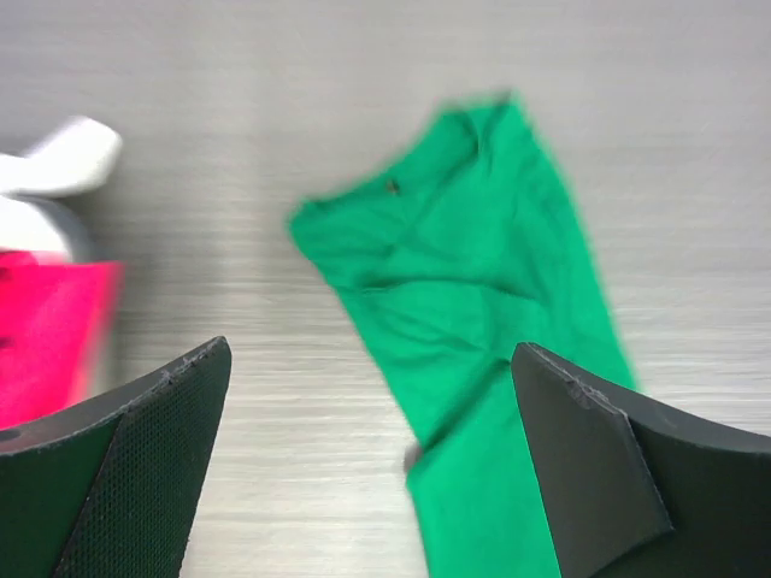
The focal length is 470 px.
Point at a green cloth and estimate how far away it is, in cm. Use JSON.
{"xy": [453, 258], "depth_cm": 38.7}
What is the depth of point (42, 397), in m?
0.267
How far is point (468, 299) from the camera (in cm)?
38.5
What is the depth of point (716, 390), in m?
0.384
